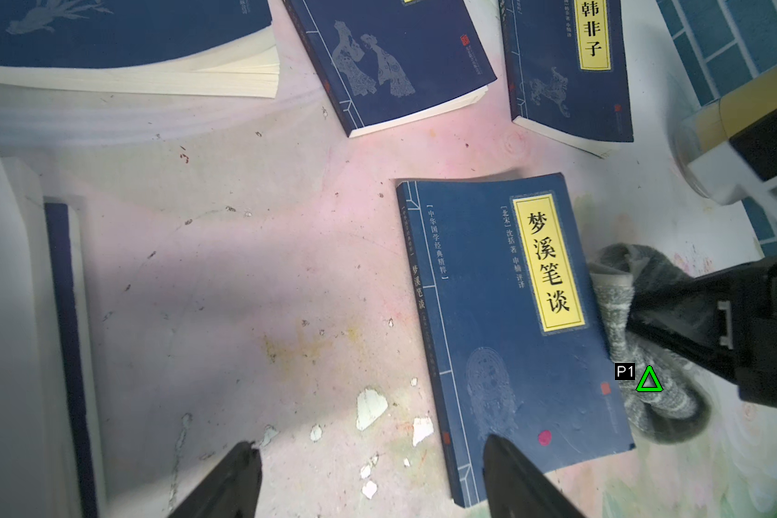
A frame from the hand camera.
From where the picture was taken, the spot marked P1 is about 215 mm away.
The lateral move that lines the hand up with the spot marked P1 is 193 mm right.
